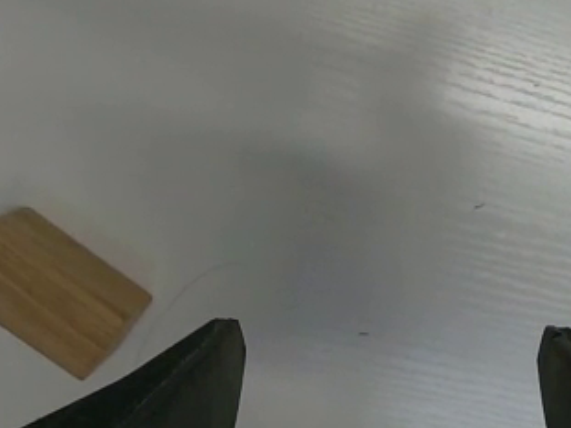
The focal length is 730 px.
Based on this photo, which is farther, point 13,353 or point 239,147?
point 13,353

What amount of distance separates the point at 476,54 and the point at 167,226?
131mm

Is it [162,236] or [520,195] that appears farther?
[162,236]

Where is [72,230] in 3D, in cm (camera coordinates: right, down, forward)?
(-8.0, 0.7, 28.9)

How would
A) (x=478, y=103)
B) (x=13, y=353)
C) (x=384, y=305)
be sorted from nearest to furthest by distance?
(x=478, y=103), (x=384, y=305), (x=13, y=353)

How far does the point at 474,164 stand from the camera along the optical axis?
0.26 meters

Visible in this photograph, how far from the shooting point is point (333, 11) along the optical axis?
25.7 centimetres

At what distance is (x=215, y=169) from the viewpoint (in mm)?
276

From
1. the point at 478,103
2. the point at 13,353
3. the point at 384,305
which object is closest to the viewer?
the point at 478,103

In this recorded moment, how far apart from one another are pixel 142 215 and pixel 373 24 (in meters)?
0.11

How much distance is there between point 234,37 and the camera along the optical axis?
26.5 cm

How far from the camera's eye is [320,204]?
10.68 inches

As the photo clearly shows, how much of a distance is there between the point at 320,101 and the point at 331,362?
0.330ft

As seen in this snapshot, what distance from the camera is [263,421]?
292 millimetres

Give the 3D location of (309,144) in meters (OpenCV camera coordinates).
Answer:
(0.009, -0.025, 0.268)

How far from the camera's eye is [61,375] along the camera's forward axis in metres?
0.30

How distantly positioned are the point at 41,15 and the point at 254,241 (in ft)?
0.36

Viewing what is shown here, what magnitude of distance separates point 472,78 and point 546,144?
36mm

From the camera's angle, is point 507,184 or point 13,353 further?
point 13,353

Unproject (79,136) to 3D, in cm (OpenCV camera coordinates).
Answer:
(-7.4, -2.8, 28.2)

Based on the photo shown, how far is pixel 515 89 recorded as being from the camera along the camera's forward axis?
0.25 metres

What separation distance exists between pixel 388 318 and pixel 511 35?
0.11m

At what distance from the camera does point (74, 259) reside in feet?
0.91
